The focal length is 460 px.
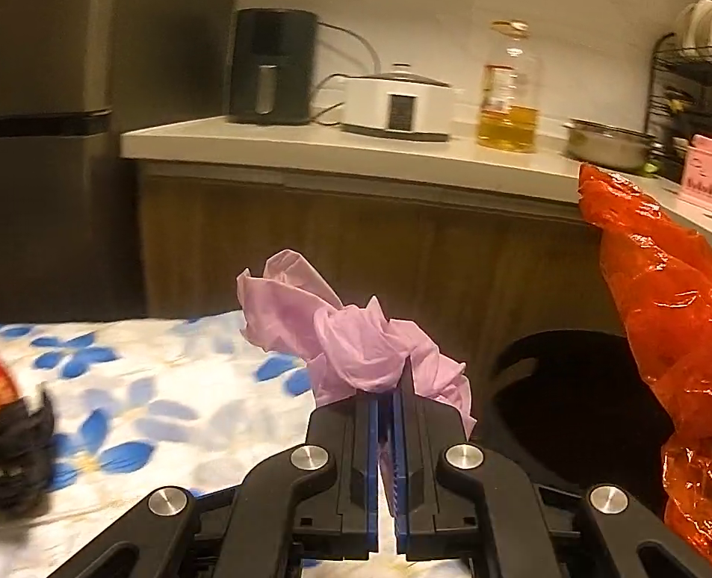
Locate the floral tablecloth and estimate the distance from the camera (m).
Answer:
[149,425], 0.334 m

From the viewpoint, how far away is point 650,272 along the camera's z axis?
0.130 m

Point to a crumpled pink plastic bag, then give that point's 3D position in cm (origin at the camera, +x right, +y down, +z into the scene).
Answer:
[358,343], at (0.1, 1.2, 10.3)

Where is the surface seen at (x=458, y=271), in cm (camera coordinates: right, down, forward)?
(19.5, -3.3, 86.7)

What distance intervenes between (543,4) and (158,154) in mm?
1134

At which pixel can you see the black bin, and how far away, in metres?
(568, 402), 0.406 metres

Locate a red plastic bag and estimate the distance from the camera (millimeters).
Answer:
(687, 320), 121 millimeters

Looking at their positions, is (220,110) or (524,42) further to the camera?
(220,110)

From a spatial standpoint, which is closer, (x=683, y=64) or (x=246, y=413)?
(x=246, y=413)

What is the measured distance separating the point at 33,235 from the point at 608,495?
102.6 centimetres

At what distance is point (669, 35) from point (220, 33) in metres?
1.371

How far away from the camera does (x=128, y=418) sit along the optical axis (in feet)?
1.092

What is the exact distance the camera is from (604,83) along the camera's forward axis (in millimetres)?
1159

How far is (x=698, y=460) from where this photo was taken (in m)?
0.117

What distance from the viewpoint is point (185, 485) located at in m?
0.282

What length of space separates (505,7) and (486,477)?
4.595ft

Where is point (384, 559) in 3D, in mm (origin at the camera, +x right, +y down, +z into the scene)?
(15, 171, 254)

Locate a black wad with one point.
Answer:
(0, 462)

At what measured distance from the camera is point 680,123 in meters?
1.082

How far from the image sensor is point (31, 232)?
2.574 feet

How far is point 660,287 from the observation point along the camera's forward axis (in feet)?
0.420

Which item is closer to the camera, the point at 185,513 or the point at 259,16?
the point at 185,513
